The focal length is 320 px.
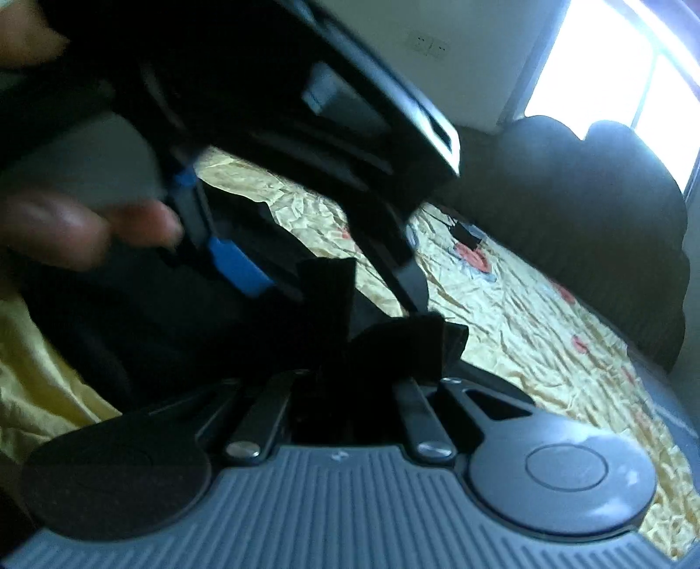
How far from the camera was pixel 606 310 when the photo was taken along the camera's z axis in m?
1.141

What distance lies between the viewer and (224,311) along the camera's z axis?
0.617 feet

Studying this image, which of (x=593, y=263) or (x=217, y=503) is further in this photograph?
(x=593, y=263)

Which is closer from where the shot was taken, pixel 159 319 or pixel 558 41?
pixel 159 319

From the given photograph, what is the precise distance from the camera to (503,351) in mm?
324

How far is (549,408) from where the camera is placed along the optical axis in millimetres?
261

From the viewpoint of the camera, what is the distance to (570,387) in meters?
0.317

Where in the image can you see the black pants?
[364,312]

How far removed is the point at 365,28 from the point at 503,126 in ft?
2.159

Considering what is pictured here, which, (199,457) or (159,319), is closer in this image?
(199,457)

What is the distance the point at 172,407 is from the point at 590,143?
4.823ft

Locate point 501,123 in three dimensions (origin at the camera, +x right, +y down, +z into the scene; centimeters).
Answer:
(62.9, -58.9, 103.6)

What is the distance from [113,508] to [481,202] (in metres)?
1.290

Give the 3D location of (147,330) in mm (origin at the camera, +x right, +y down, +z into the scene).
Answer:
(-104, 29, 156)

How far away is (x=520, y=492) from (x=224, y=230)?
0.885 feet

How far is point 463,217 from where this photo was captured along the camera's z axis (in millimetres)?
1162

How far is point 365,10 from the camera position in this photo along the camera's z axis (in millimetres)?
967

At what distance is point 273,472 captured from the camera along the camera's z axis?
0.049 meters
